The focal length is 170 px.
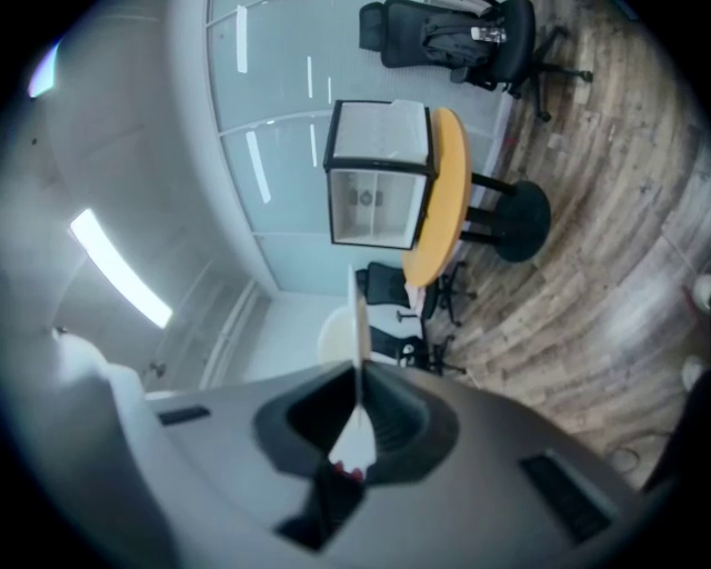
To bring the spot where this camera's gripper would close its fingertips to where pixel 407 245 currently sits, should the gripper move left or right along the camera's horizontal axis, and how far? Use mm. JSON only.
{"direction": "right", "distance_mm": 272}

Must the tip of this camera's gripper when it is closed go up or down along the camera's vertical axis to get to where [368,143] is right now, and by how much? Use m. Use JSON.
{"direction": "up", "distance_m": 0.611}

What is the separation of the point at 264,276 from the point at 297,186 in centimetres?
151.1

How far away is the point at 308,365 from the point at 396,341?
115.9 cm

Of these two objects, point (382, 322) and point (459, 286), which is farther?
point (382, 322)

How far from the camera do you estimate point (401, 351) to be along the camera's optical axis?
5.465 feet

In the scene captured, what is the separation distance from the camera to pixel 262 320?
7.893 ft

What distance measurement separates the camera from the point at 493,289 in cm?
107.2

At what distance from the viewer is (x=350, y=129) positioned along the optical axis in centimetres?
56.7

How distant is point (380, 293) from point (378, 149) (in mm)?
1466

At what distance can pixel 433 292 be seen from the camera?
1.436 m

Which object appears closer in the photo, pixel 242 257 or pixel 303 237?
pixel 303 237

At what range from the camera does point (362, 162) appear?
1.887 ft

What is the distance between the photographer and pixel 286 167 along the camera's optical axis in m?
1.195

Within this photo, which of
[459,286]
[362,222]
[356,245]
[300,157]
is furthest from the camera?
[459,286]

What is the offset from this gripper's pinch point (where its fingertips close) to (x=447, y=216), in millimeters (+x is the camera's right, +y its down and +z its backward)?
(326, -288, -430)

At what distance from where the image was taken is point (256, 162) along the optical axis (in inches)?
45.67

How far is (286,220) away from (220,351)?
1.848 metres

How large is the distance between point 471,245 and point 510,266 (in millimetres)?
531

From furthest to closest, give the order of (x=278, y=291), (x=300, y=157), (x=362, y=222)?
(x=278, y=291) > (x=300, y=157) > (x=362, y=222)

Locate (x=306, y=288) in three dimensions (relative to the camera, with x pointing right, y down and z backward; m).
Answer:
(-0.778, 0.101, -2.434)

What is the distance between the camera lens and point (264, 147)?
1062mm

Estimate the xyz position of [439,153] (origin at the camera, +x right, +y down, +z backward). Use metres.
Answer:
(0.342, -0.538, -0.562)

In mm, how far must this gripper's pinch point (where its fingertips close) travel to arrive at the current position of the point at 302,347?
2295

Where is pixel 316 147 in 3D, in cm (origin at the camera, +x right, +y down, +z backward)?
(-32.5, -104.1, -107.0)

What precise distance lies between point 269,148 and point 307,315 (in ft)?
6.818
